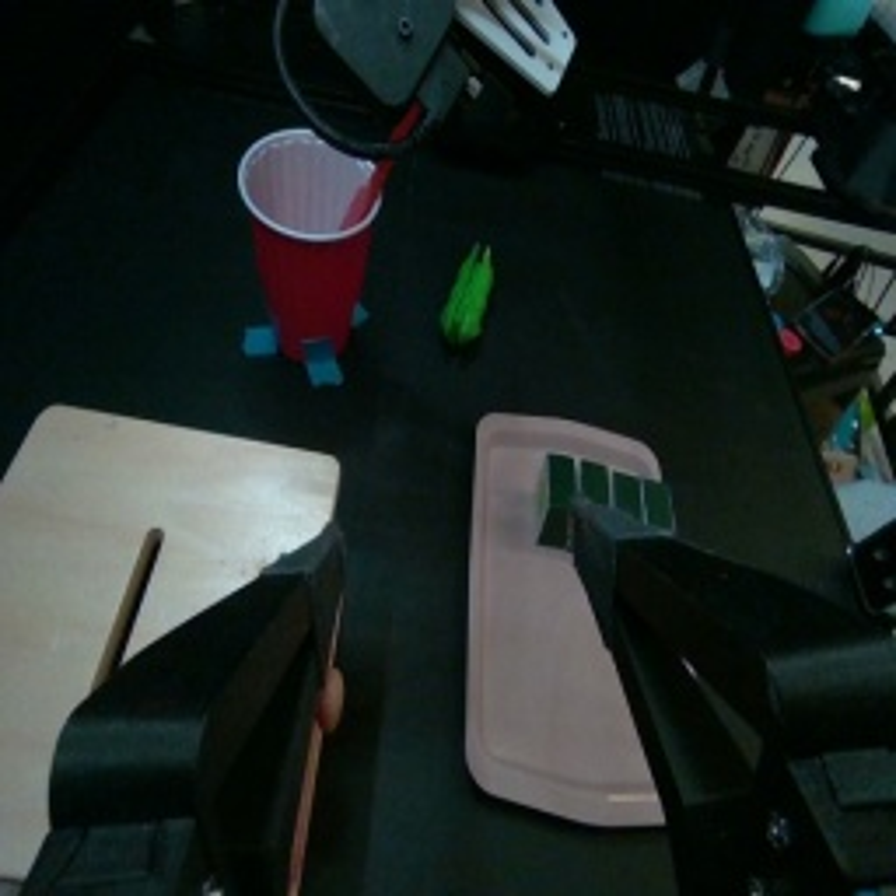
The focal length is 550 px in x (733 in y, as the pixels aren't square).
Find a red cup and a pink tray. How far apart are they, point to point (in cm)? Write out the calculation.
Red cup: pixel (323, 257), depth ≈ 40.0 cm
Pink tray: pixel (547, 719), depth ≈ 35.7 cm
Offset in the image plane ≈ 28.4 cm
Depth offset = 40.0 - 35.7 = 4.3 cm
Distance = √(offset in the image plane² + depth offset²) = √(28.4² + 4.3²) = 28.7 cm
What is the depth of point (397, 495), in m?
0.431
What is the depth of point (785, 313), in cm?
105.5
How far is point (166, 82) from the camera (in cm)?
66.6
